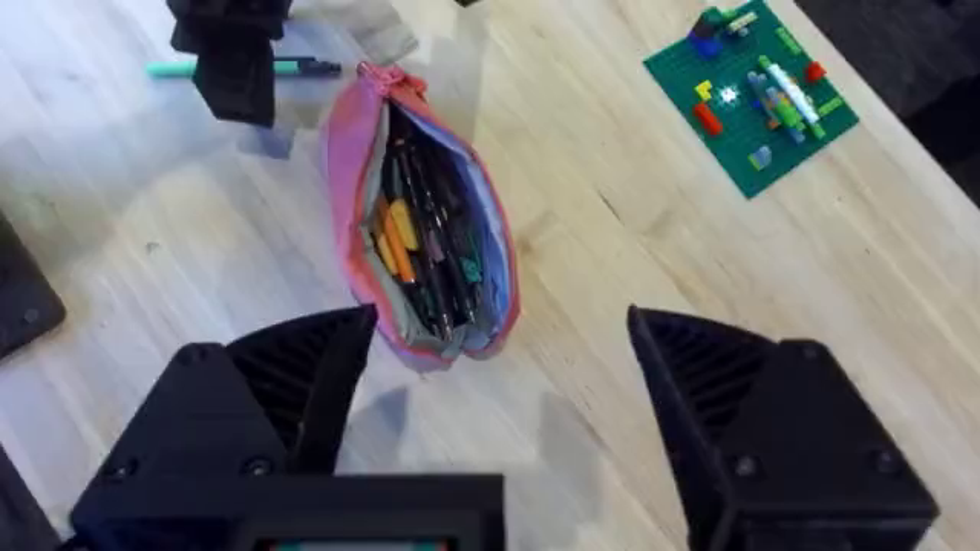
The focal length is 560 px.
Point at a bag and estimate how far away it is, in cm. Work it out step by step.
Position in the image: (421, 230)
Opposite edges: (376, 64), (456, 356)
Apparent size = sqrt((456 - 376)^2 + (356 - 64)^2) = 303 px
True size ≈ 20.4 cm
Distance from the camera = focal length * true size / apparent size = 560 * 20.4 / 303 = 37.7 cm
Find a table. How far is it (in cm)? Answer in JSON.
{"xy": [643, 291], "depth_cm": 46.3}
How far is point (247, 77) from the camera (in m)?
0.362
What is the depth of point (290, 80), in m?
0.456
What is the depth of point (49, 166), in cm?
40.7
